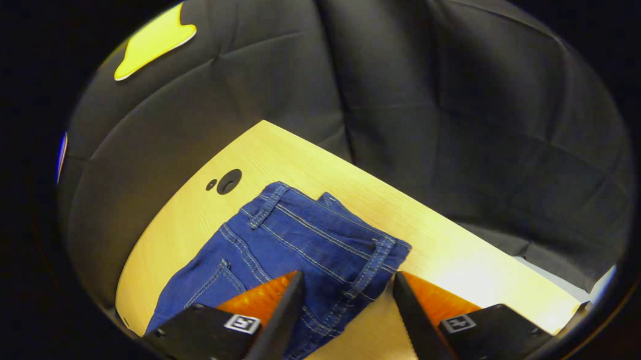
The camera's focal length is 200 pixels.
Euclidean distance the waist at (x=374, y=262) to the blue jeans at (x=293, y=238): 3.2 inches
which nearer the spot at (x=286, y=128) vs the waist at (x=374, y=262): The waist at (x=374, y=262)
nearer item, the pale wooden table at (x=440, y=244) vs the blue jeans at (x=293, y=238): The pale wooden table
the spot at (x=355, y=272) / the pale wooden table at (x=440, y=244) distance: 3.0 inches
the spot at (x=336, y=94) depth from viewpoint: 20.2 inches
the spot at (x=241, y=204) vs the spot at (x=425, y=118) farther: The spot at (x=425, y=118)
